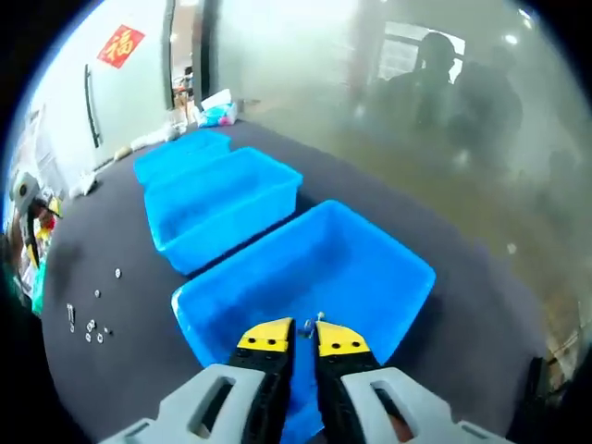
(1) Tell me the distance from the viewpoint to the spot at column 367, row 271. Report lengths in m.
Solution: About 0.173 meters.
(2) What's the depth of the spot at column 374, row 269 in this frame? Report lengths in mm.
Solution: Close to 167 millimeters.
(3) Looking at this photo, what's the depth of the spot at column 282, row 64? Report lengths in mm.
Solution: It's about 330 millimeters away.
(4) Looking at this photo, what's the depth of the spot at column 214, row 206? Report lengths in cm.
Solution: Maybe 23.7 centimeters.
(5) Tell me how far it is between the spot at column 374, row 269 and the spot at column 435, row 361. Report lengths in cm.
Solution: About 11.5 centimeters, straight-line.
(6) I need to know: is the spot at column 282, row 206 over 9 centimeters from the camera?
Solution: yes
